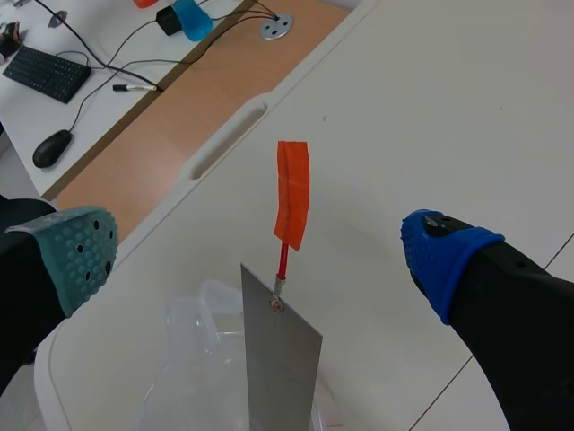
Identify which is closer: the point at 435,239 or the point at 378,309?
the point at 435,239

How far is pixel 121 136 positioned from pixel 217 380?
67.9 cm

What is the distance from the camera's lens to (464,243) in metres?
0.09

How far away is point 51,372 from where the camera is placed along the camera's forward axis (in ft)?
0.99

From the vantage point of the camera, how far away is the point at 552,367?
0.06m

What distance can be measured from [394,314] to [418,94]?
187mm

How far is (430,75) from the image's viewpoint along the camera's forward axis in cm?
30.4

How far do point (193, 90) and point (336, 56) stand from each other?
499 mm

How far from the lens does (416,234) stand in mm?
104

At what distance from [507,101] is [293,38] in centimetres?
55.3

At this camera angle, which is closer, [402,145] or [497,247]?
[497,247]

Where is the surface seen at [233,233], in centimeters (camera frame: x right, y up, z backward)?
(-5.0, -1.7, -30.2)

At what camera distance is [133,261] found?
32.2cm

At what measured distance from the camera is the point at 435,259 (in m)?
0.10

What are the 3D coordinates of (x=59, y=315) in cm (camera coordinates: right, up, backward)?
(-5.9, -2.6, -8.8)

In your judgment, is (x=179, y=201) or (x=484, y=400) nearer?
(x=484, y=400)

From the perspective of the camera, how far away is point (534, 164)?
247 mm
